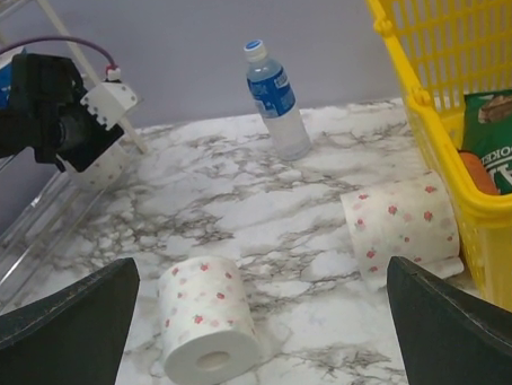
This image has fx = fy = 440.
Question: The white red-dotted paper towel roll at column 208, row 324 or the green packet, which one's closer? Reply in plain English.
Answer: Pretty sure it's the white red-dotted paper towel roll.

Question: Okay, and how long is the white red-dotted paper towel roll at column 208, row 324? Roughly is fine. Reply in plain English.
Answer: 15 cm or so.

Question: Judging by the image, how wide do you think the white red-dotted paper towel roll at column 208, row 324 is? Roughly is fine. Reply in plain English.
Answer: roughly 10 cm

